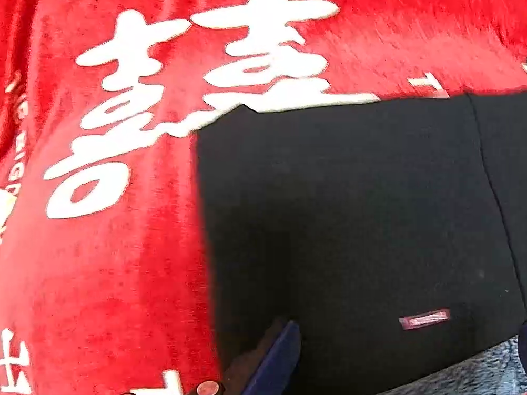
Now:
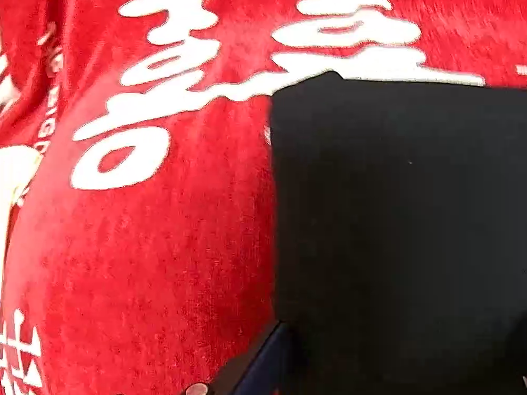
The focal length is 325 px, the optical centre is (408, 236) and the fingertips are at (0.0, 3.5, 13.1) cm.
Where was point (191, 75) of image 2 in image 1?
[142, 117]
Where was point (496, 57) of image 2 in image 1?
[391, 74]
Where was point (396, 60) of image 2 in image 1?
[304, 90]
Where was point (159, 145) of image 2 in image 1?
[121, 177]
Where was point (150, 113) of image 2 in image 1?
[110, 151]
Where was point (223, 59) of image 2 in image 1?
[166, 101]
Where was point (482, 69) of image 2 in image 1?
[376, 87]
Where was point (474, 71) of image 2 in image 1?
[369, 90]
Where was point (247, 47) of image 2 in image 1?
[186, 89]
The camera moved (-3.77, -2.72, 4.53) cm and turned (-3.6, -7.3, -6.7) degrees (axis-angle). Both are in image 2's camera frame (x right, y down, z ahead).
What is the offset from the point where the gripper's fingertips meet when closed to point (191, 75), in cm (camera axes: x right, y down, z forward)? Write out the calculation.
Match in image 1: (142, 117)
Lens distortion: too large to triangulate
Depth: about 21.0 cm
Right of the camera: about -18.9 cm
Down from the camera: about -14.0 cm
Offset = (right, down, depth) - fingertips = (-18.9, -14.0, 21.0) - (0.0, 3.5, 13.1) = (-18.9, -17.5, 7.9) cm
Is that point where the fingertips would close? no
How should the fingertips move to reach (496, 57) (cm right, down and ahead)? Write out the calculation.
Match in image 1: (391, 74)
Lens distortion: too large to triangulate
Depth: about 25.8 cm
Right of the camera: about 8.1 cm
Down from the camera: about -16.4 cm
Offset = (right, down, depth) - fingertips = (8.1, -16.4, 25.8) - (0.0, 3.5, 13.1) = (8.1, -19.9, 12.7) cm
Is that point where the fingertips would close? no
